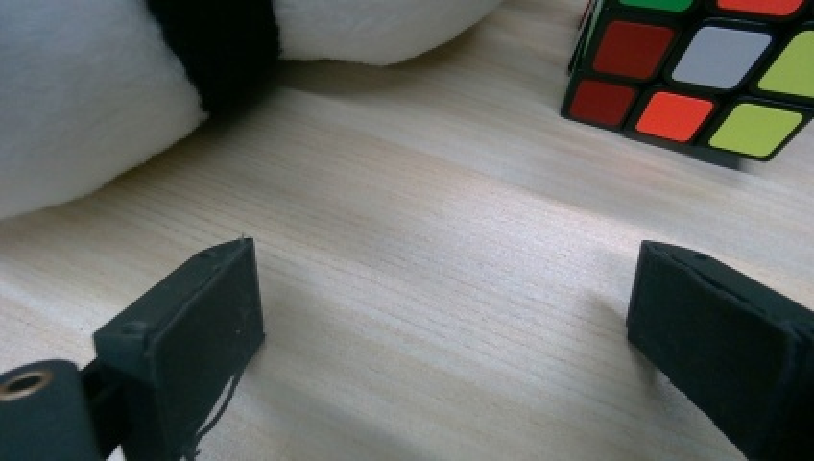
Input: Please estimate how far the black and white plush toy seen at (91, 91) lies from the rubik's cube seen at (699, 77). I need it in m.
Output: Roughly 0.131 m in a straight line.
